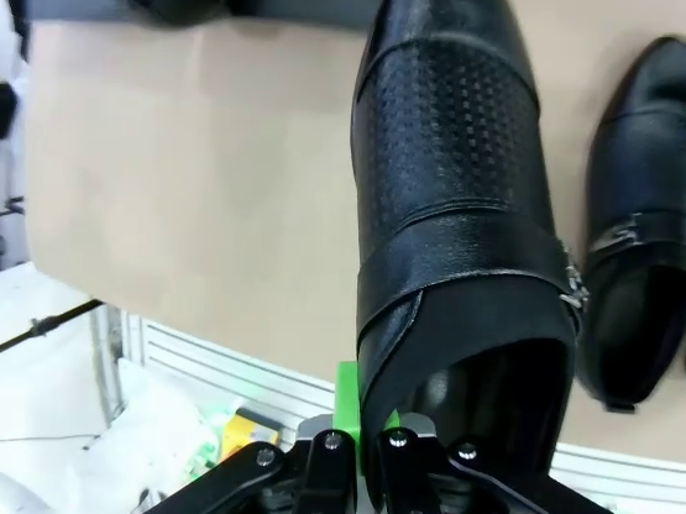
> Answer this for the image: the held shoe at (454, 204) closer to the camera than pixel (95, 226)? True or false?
True
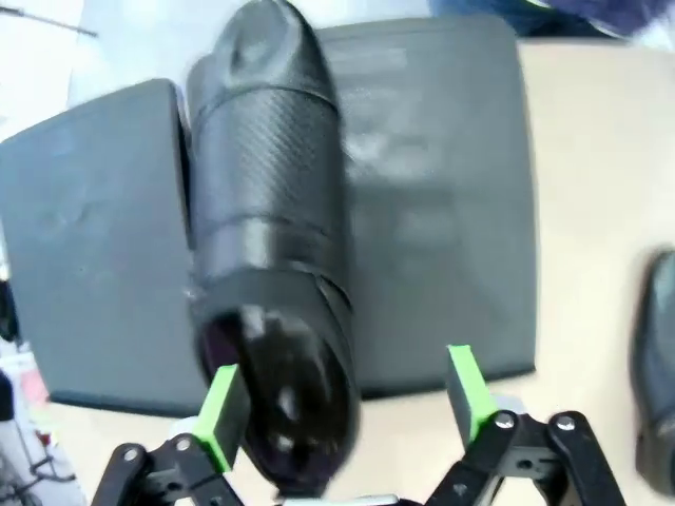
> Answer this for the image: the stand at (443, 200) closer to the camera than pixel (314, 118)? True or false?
False
